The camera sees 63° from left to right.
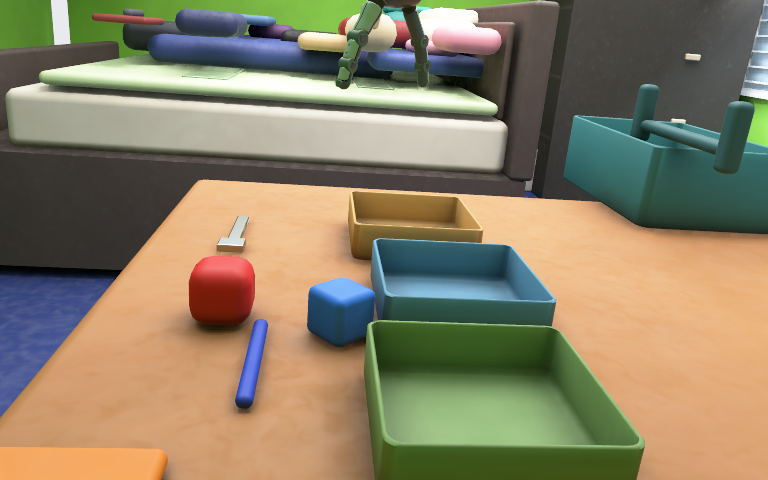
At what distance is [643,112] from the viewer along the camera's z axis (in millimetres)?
1103

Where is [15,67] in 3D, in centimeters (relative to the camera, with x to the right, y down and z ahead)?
(-161.6, -75.6, 274.4)

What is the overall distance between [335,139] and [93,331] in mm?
1940

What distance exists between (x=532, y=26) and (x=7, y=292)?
218.4cm

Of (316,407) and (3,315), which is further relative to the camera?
(3,315)

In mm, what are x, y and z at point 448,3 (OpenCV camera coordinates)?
(464, -1703, 4505)

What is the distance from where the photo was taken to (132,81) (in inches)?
92.07

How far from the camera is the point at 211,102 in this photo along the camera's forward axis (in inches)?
94.39

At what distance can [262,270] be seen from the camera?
0.75 metres

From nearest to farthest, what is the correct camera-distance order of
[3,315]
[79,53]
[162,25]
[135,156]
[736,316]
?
[736,316]
[3,315]
[135,156]
[162,25]
[79,53]

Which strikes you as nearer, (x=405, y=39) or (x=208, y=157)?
(x=208, y=157)

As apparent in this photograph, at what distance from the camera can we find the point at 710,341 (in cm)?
66.3

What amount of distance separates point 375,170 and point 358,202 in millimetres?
1557

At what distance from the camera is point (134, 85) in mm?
2342

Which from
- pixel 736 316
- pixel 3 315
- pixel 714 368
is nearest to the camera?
pixel 714 368

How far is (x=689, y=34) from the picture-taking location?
4.03 m

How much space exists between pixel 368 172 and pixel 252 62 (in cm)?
95.8

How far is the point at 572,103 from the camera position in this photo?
13.484 ft

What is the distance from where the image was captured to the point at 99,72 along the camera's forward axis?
7.909ft

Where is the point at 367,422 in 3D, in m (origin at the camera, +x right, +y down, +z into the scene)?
(-0.013, 0.139, 0.478)

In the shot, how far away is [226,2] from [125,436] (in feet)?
14.52

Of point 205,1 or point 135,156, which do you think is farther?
point 205,1

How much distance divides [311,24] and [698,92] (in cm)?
268.6
